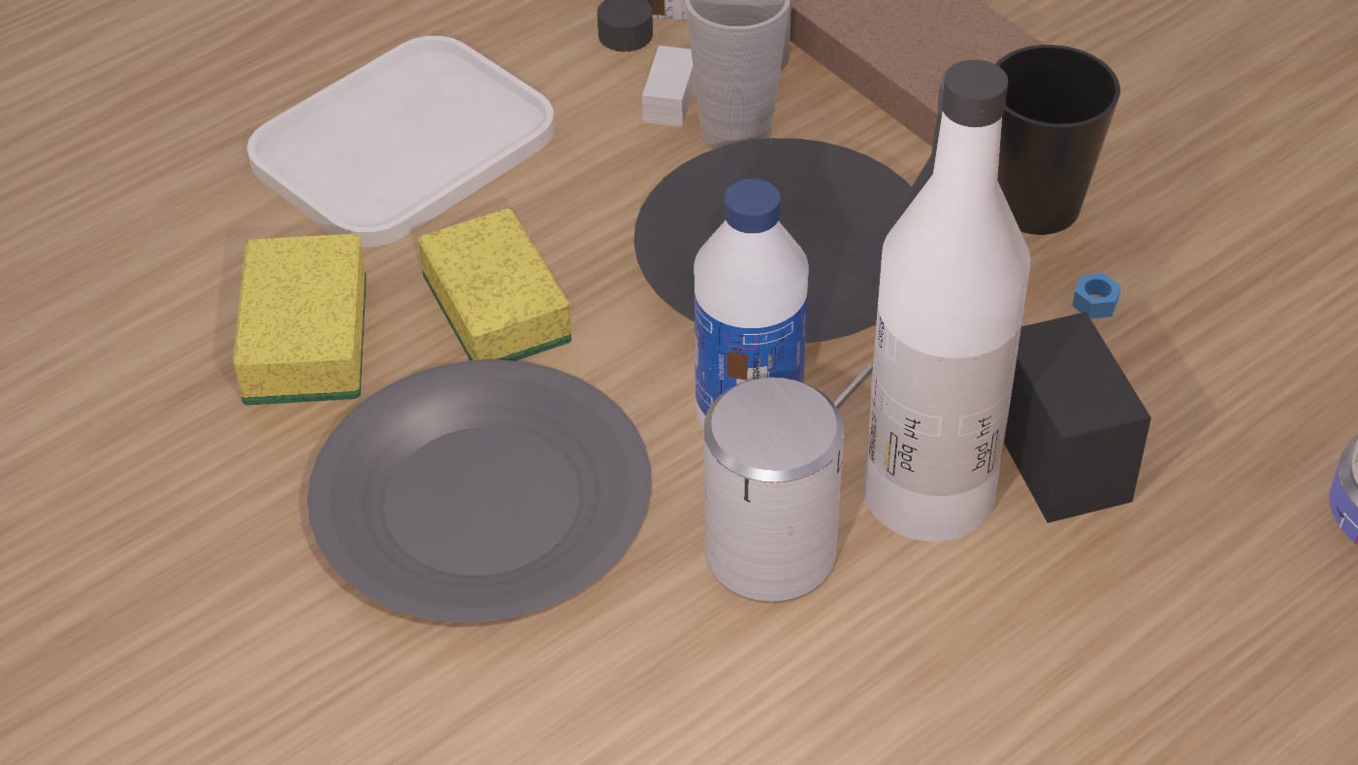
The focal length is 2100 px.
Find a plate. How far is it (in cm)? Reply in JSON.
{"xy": [479, 490], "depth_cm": 121.4}
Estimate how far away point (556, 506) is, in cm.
120.5
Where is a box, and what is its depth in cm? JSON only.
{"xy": [1074, 419], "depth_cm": 115.2}
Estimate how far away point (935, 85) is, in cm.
141.7
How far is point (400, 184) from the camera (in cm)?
139.8
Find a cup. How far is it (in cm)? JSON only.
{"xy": [1052, 152], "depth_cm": 129.8}
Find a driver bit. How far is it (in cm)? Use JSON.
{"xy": [854, 385], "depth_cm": 126.6}
